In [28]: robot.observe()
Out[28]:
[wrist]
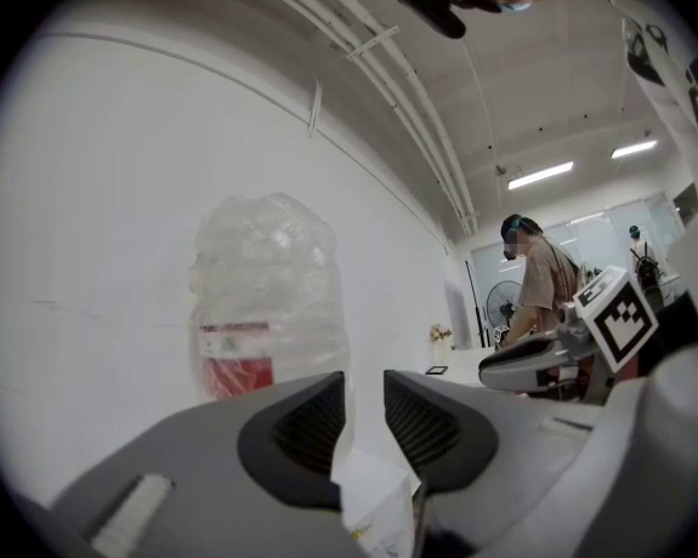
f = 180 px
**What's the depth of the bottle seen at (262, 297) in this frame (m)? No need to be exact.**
0.21 meters.

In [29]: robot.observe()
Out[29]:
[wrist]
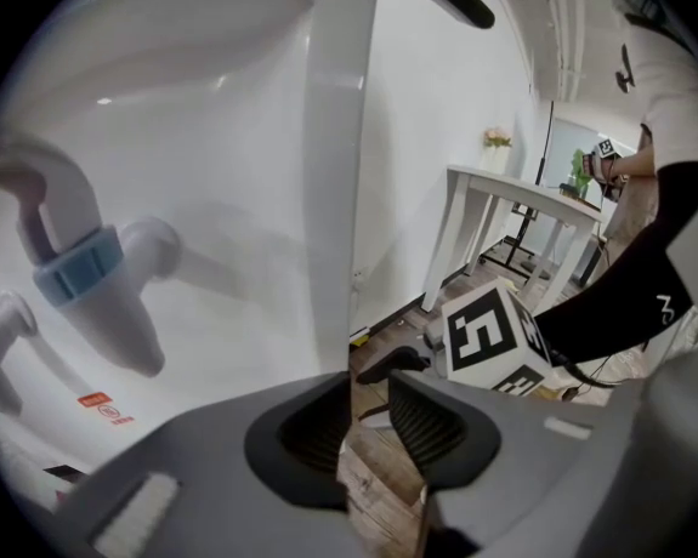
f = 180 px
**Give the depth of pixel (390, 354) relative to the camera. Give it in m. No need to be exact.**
0.19 meters.

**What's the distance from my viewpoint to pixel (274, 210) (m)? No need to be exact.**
0.07 meters.

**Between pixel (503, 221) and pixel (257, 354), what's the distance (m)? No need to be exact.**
2.70 meters.

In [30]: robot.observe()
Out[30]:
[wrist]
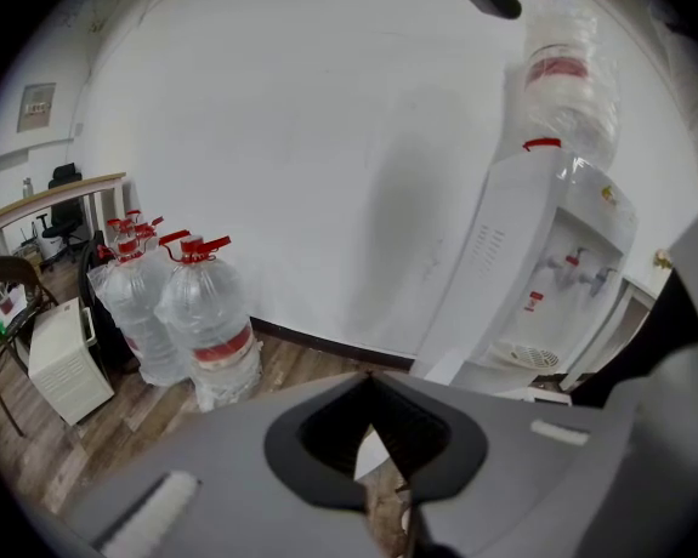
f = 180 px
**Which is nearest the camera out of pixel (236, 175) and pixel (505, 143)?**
Pixel (505, 143).

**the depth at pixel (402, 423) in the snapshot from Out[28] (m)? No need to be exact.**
0.07 meters.

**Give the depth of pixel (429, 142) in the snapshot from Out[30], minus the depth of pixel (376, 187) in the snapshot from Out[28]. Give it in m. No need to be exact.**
-0.80 meters.

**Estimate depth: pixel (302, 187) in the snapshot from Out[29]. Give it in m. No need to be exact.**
0.06 meters.

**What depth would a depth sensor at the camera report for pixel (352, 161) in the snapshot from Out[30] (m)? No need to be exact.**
0.45 meters.

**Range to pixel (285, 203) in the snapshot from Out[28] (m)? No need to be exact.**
0.25 meters.

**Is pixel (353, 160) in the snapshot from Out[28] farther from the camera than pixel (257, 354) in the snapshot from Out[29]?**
Yes.

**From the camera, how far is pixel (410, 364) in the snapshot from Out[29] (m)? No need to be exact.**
0.18 meters.

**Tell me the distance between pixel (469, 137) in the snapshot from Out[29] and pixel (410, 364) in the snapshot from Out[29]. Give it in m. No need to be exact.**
0.96 meters.

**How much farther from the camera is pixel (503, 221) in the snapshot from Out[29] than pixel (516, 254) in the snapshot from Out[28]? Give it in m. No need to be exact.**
0.99 meters.

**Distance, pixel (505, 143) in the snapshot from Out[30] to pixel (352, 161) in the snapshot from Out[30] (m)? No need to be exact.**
0.42 meters.

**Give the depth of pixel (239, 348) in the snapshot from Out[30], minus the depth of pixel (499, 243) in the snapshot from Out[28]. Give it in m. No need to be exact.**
-2.49 meters.

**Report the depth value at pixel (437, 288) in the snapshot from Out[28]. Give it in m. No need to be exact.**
1.68 meters.

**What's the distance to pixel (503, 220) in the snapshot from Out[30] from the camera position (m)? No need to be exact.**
0.29 meters.

